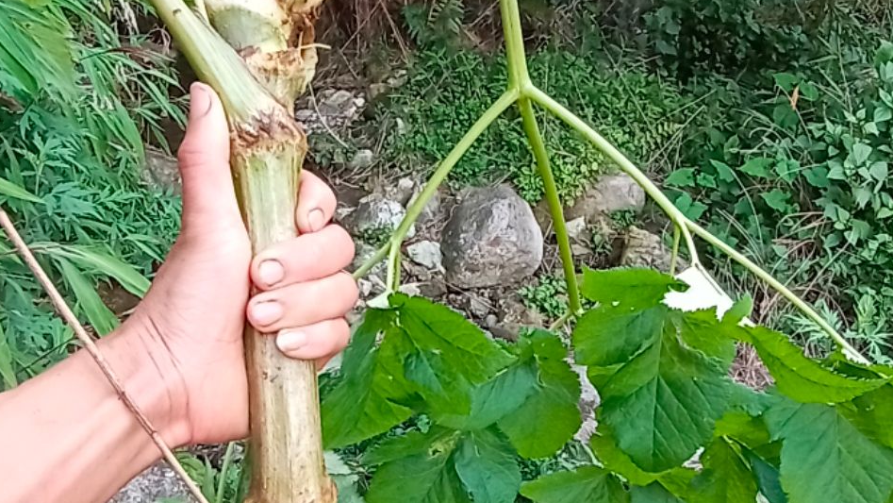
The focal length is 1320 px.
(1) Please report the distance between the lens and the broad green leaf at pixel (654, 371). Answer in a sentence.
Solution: Measured from the camera, the broad green leaf at pixel (654, 371) is 47.6 centimetres away.
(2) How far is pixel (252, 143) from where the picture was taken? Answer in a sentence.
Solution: The distance from the camera to pixel (252, 143) is 55.9 centimetres.
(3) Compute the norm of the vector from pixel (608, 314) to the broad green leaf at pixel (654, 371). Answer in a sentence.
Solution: distance from pixel (608, 314) to the broad green leaf at pixel (654, 371) is roughly 2.7 centimetres
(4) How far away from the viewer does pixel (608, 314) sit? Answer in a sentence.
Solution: The distance from the camera to pixel (608, 314) is 48.0 centimetres.
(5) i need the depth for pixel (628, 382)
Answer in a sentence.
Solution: Looking through the camera, pixel (628, 382) is about 47.6 centimetres away.
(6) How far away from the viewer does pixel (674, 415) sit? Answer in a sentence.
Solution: The distance between the camera and pixel (674, 415) comes out to 47.5 centimetres.
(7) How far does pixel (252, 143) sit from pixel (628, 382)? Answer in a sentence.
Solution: The straight-line distance between pixel (628, 382) and pixel (252, 143) is 19.7 centimetres.
